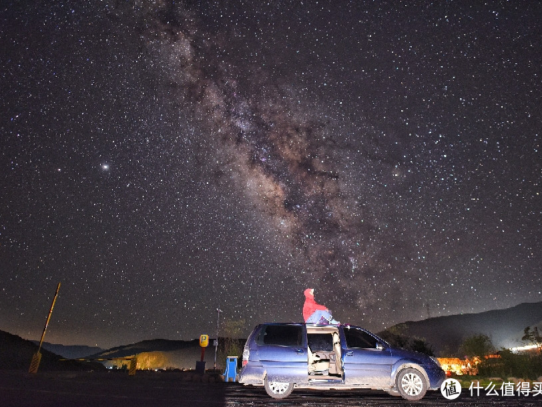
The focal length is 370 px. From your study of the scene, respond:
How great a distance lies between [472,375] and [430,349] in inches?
1520

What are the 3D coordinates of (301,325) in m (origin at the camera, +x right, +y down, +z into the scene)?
(0.79, 3.21, 9.66)

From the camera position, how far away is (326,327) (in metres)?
9.66

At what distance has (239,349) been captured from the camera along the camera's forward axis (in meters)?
36.2

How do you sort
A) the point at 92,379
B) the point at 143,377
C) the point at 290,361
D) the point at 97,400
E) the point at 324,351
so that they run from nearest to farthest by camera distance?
the point at 97,400 < the point at 290,361 < the point at 324,351 < the point at 92,379 < the point at 143,377

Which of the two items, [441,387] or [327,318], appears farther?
[327,318]

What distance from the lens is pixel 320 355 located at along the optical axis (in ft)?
35.5

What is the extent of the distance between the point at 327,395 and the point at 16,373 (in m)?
18.0

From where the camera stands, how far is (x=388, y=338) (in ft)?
199

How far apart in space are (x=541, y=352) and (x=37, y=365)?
26.5 meters

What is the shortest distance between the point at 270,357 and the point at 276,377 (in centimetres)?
49

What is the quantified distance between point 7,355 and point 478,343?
60.4 metres

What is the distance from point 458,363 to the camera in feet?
77.3

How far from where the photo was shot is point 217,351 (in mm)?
35908

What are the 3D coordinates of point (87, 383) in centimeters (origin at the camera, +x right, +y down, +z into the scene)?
(-602, 596, 1214)

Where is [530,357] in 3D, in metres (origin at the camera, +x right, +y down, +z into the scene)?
(12.14, 7.28, 17.28)

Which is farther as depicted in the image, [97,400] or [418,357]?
[418,357]

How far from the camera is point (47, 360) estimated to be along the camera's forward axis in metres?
54.1

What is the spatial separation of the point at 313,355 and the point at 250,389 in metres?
2.52

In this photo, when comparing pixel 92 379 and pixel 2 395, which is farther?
pixel 92 379

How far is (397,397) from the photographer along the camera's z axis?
31.8 feet

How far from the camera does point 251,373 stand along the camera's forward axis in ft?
29.6

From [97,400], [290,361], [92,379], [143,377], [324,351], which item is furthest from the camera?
[143,377]
